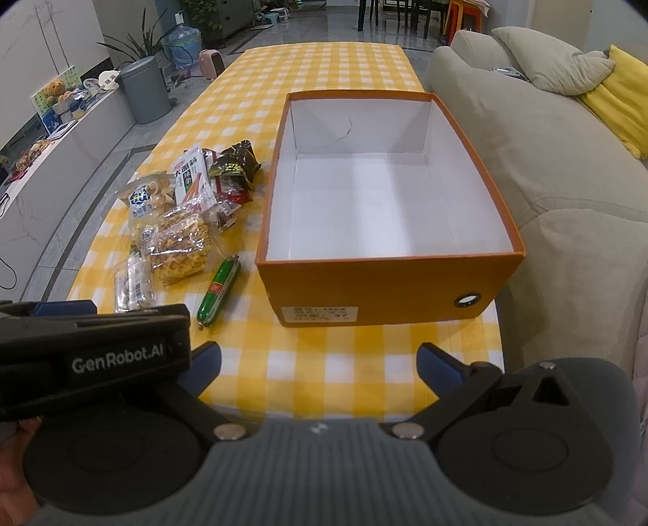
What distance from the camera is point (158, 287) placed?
13.45 inches

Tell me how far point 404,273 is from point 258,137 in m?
0.412

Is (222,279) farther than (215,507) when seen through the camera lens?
Yes

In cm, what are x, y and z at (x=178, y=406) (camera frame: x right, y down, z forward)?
(-3.6, 3.4, 6.5)

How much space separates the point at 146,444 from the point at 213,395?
25.1 centimetres

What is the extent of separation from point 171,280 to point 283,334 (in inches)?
6.21

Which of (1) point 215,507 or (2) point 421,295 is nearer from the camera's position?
(1) point 215,507

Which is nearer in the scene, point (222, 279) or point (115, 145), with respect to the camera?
point (222, 279)

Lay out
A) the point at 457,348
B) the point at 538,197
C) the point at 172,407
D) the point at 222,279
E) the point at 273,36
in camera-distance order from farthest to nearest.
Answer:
the point at 273,36 > the point at 538,197 > the point at 222,279 > the point at 457,348 > the point at 172,407

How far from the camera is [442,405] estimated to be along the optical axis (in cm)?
6.6

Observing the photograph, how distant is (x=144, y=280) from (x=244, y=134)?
32.9cm

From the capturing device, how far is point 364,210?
1.265 ft

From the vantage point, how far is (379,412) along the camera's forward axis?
25.3cm

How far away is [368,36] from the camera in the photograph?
2.295 meters

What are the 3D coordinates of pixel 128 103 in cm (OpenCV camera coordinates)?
(-117.5, -101.6, 136.3)

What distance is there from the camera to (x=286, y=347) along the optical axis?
29.3cm

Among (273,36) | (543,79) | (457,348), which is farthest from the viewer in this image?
(273,36)

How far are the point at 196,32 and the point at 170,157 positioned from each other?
2361mm

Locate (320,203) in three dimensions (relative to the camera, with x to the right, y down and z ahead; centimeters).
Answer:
(0.0, -8.8, 39.5)

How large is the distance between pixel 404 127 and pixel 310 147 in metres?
0.145

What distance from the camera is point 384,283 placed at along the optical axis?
230 millimetres

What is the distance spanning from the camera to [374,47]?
812 mm

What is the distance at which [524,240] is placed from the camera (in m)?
0.444
